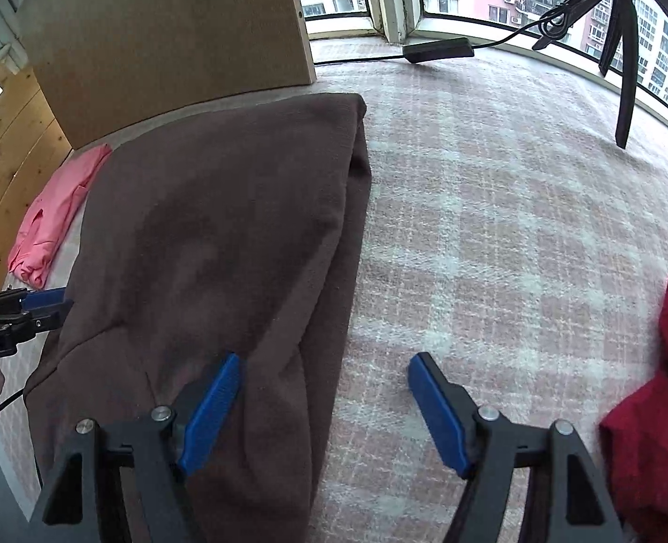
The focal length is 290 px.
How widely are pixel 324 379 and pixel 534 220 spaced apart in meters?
0.15

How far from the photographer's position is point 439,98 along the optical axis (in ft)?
0.68

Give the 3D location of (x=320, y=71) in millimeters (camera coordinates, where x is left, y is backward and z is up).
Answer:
(13, -257, 216)

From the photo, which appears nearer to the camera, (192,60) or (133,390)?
(133,390)

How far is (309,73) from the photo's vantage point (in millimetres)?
237

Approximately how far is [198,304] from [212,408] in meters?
0.06

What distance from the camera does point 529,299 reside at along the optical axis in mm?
129

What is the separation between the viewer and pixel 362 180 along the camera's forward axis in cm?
16.2

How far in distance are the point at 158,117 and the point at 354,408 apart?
0.42m

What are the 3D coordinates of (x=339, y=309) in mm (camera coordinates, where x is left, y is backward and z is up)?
(-2, -130, -17)

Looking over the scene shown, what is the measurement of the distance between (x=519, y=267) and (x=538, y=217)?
0.137ft

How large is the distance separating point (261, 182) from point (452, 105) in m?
0.18

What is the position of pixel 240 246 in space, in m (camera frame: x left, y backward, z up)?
(0.045, -0.132, 0.012)

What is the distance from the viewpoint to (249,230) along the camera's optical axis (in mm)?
133

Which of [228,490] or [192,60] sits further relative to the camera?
[192,60]

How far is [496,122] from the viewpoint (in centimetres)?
18.5

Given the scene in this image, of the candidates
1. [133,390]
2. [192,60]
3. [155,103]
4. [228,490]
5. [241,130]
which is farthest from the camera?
[155,103]

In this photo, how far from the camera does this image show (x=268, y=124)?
0.498 ft

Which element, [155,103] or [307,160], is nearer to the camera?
[307,160]

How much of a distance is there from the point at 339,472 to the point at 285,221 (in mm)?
121

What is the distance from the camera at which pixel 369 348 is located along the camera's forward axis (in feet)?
0.44

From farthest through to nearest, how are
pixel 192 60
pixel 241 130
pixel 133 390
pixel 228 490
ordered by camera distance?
1. pixel 192 60
2. pixel 241 130
3. pixel 133 390
4. pixel 228 490

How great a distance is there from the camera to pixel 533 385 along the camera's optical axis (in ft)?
0.36
